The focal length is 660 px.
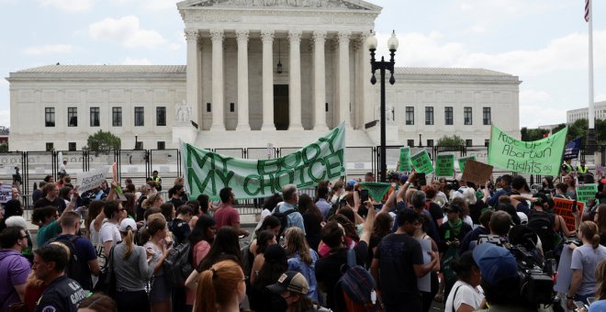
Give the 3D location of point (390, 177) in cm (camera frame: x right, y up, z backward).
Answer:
(220, -54, -1647)

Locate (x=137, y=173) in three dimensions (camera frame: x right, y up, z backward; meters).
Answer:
(-9.38, -1.01, -37.19)

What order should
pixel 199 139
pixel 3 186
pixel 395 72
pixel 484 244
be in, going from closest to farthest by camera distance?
pixel 484 244 → pixel 3 186 → pixel 199 139 → pixel 395 72

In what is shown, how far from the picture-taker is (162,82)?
69.6 metres

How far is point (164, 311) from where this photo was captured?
7766 mm

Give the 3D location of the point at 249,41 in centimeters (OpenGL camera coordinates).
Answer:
(-522, 1111, -6388)

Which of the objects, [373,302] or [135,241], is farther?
[135,241]

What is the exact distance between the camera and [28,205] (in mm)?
26531

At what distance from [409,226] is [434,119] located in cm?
6881

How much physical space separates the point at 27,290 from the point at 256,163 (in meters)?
9.04

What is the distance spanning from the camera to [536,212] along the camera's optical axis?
932 centimetres

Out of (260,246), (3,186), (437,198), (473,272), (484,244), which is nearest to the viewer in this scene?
(484,244)

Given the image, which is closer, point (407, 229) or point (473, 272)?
point (473, 272)

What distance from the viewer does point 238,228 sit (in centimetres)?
930

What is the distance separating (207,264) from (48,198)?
290 inches

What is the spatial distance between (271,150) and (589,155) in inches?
905

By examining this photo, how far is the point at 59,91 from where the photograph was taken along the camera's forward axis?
69.6 metres

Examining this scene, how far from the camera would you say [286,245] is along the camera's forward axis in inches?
277

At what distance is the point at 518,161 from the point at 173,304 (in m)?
10.6

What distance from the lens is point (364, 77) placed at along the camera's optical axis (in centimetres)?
6238

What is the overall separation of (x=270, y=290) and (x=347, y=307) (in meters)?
1.05

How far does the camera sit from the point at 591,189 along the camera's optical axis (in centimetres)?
1229
